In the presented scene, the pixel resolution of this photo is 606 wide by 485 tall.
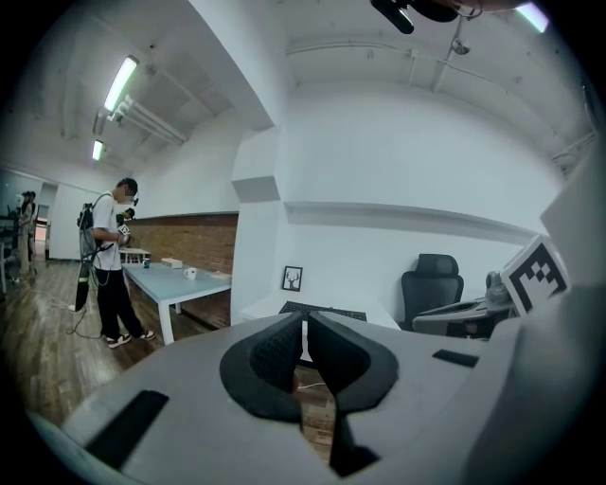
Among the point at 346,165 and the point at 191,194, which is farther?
the point at 191,194

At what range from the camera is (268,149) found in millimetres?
993

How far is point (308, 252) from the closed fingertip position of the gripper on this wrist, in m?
1.085

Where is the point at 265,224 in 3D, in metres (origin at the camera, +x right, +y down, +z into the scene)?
(-0.309, -0.137, 1.103)

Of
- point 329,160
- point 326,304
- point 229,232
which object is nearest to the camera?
point 326,304

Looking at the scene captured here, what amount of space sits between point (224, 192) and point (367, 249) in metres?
1.472

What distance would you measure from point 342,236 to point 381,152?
0.765 metres

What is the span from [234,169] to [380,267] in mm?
1439

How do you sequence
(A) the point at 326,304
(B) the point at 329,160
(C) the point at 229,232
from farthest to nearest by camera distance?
(C) the point at 229,232 > (B) the point at 329,160 > (A) the point at 326,304

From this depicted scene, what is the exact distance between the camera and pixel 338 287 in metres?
1.104

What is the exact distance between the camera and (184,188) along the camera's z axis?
152.8cm

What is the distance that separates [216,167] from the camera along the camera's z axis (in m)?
1.410

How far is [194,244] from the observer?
1.539 metres

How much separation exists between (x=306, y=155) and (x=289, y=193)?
1.222 feet

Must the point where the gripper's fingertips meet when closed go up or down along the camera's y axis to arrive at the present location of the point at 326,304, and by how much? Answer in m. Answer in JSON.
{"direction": "down", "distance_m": 0.369}

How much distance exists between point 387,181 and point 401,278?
0.760 meters

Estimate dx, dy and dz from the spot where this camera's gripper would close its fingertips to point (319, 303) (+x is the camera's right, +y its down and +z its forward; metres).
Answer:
(0.092, 0.364, 0.796)

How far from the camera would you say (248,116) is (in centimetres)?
90.0

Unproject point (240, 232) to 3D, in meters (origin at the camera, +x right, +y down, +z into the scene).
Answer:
(-0.550, -0.074, 1.155)

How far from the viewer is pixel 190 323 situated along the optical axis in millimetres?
1365

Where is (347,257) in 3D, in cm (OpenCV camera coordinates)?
(34.8, 12.8, 111.4)

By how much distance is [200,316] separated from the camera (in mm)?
1436

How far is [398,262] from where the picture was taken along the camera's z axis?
101.5 cm

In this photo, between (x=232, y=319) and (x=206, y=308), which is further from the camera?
(x=206, y=308)

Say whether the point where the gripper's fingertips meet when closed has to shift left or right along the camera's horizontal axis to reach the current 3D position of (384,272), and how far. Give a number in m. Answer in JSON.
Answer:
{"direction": "right", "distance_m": 0.627}

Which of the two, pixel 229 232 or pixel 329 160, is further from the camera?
pixel 229 232

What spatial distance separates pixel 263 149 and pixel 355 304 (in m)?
1.366
